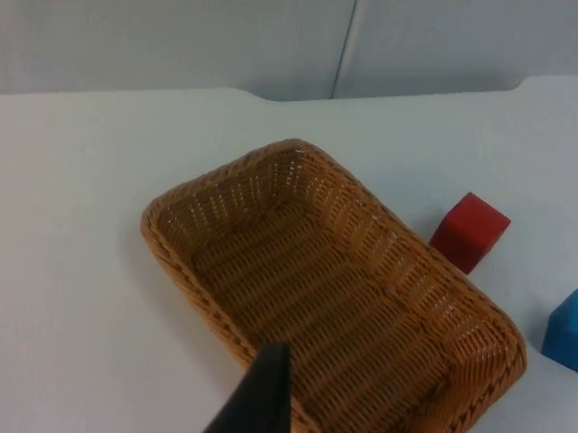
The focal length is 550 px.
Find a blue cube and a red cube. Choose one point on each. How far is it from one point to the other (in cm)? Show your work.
Blue cube: pixel (561, 340), depth ≈ 48.6 cm
Red cube: pixel (470, 229), depth ≈ 52.6 cm
Difference across the image ≈ 11.6 cm
Depth difference = 52.6 − 48.6 = 4.0 cm
Distance = √(difference across the image² + depth difference²) = √(11.6² + 4.0²) = 12.3 cm
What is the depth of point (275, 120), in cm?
65.1
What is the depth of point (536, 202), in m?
0.636
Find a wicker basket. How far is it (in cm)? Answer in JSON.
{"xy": [277, 245], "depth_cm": 52.7}
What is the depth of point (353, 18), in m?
0.642
